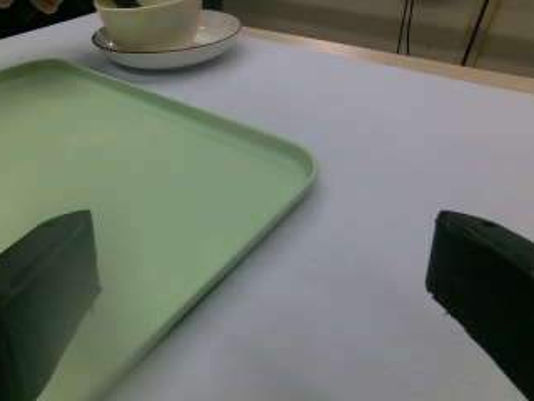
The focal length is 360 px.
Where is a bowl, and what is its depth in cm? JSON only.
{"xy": [156, 27], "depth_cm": 38.6}
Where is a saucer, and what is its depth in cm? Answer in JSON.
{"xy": [219, 25], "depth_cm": 46.6}
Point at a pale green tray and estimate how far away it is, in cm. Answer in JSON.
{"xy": [42, 141], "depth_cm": 29.9}
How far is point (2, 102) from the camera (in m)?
0.361
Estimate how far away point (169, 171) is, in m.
0.258
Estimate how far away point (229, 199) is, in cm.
23.2
